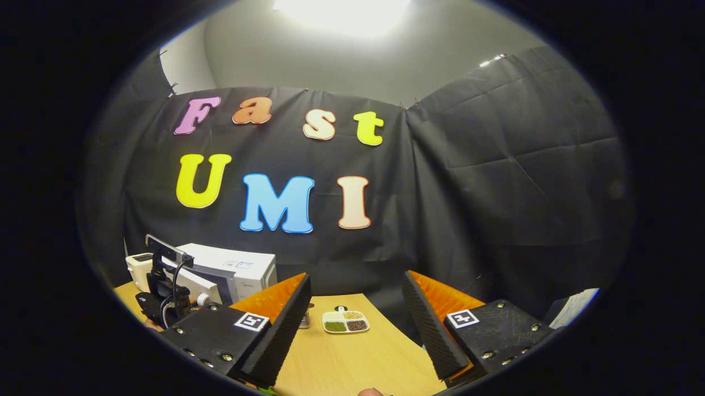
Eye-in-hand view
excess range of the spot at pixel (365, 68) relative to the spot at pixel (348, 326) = 35 inches.
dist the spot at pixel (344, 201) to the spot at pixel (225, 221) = 24 inches.
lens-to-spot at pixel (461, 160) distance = 28 inches.
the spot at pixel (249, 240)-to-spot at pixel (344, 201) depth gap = 8 inches.
